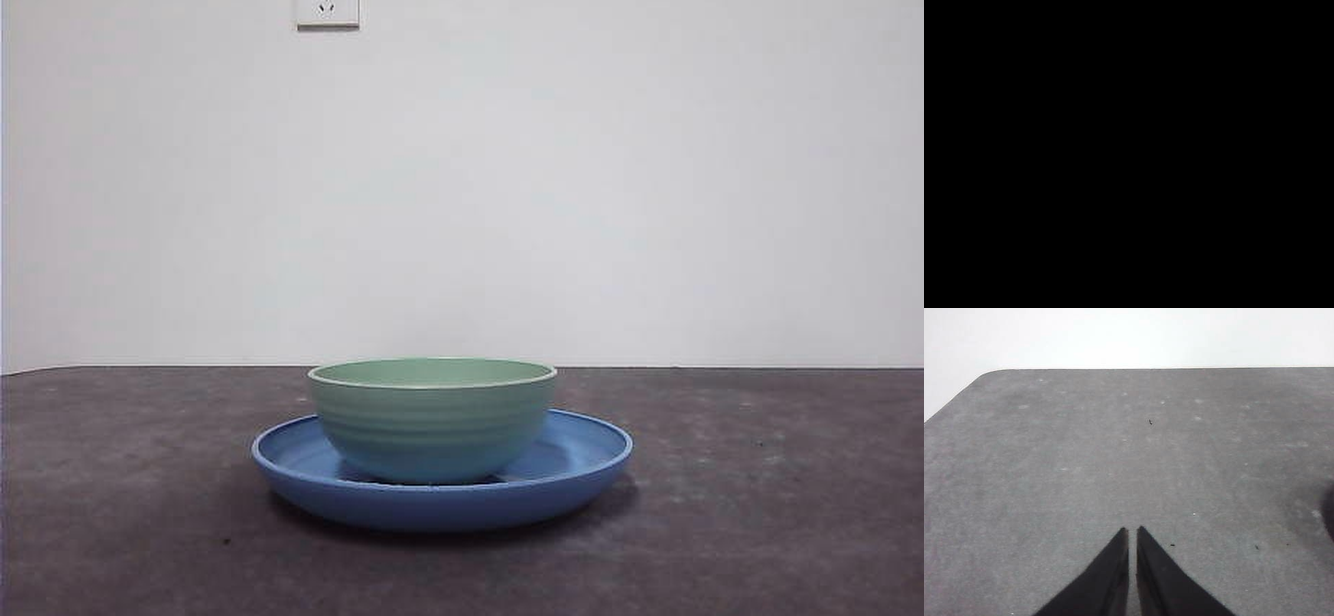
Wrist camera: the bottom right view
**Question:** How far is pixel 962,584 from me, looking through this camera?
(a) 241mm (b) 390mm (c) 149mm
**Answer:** a

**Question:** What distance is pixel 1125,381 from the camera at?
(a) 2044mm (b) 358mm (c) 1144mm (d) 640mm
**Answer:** d

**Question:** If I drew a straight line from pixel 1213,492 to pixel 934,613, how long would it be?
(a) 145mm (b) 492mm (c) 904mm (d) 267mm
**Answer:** d

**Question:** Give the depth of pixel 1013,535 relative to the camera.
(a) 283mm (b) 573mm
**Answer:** a

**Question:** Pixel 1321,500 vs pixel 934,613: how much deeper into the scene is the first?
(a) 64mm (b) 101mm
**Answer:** b

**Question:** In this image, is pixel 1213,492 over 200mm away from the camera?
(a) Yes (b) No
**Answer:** a

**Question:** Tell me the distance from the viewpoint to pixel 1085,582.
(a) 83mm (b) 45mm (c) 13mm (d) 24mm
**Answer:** a

